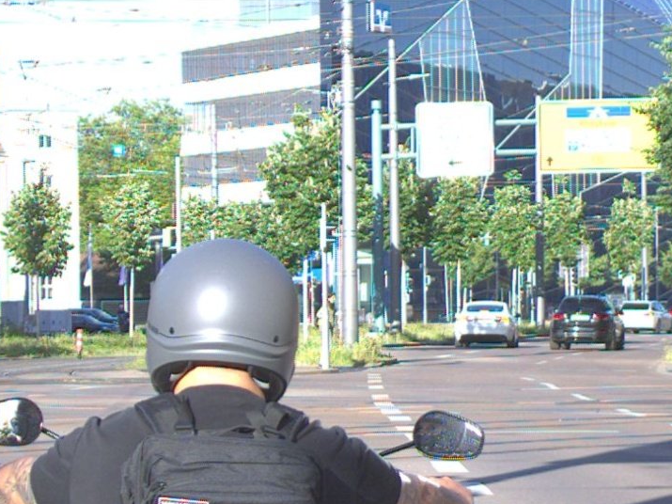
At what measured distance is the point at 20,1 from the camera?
4426 centimetres

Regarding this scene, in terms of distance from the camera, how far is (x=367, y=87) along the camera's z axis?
243 ft

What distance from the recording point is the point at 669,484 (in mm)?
24754

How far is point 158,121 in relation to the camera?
246 ft
